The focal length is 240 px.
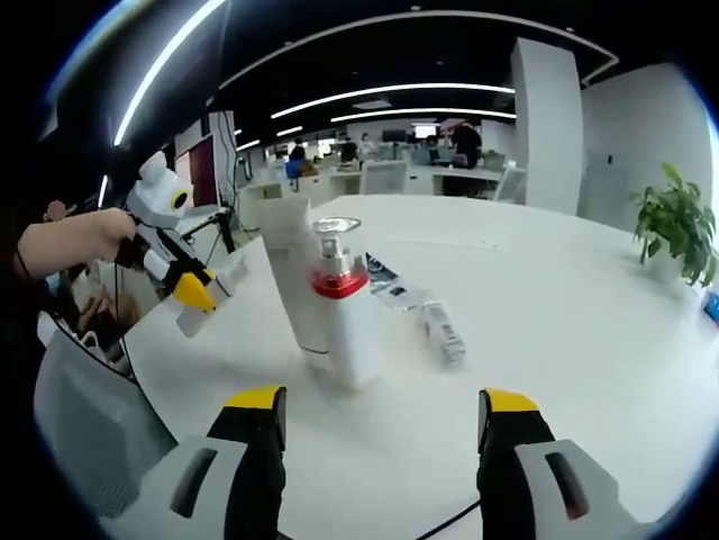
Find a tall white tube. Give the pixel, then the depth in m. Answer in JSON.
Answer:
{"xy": [290, 270], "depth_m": 0.192}

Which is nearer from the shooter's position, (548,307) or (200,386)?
(200,386)

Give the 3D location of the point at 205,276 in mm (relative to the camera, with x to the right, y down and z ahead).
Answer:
(-203, -4, 232)

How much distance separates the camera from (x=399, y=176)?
6.200 feet

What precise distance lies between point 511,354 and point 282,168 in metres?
3.404

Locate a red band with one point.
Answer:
(340, 286)

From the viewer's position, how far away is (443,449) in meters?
0.162

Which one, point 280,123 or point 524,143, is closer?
point 524,143

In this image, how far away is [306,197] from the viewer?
16.2cm

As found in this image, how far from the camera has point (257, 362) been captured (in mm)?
265

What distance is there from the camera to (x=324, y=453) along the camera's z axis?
166 mm

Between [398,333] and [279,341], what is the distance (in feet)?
0.532

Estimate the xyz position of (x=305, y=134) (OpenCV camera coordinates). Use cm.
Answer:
(-158.4, -333.7, 453.1)

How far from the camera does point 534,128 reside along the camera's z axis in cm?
176.7

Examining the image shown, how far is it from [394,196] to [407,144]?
4.141 m

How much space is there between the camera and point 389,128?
178.97 inches

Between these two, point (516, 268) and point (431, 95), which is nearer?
point (516, 268)

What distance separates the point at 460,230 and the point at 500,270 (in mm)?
237

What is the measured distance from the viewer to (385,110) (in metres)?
4.317
